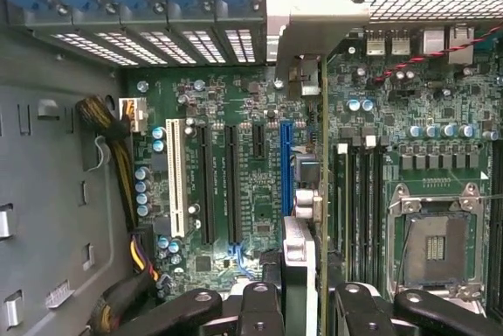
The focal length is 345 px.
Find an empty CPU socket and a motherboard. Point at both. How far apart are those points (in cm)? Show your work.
Empty CPU socket: pixel (434, 244), depth ≈ 27.0 cm
Motherboard: pixel (218, 102), depth ≈ 25.6 cm
Offset across the image ≈ 20.1 cm
Depth offset = 27.0 - 25.6 = 1.4 cm
Straight-line distance = √(offset across the image² + depth offset²) = √(20.1² + 1.4²) = 20.1 cm
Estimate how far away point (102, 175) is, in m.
0.226
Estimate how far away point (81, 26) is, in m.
0.148
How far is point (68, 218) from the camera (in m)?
0.187
